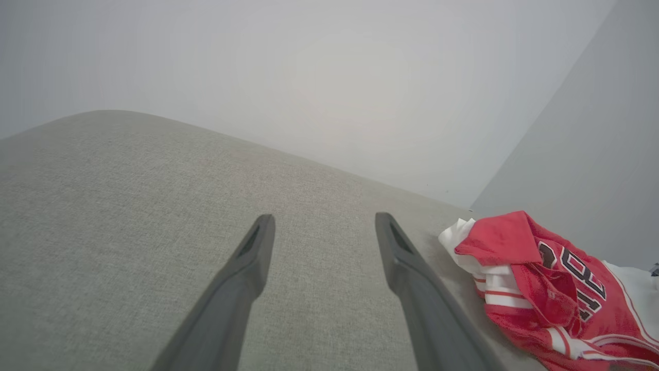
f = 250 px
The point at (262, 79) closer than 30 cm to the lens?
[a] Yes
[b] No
b
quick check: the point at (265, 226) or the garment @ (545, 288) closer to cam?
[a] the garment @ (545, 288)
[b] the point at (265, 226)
b
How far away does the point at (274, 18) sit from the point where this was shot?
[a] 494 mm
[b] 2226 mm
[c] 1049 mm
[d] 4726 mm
a
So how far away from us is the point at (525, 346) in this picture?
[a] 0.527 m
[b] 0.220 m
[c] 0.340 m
b
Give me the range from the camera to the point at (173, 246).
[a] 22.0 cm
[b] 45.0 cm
a
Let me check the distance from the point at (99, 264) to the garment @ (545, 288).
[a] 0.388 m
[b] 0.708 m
a
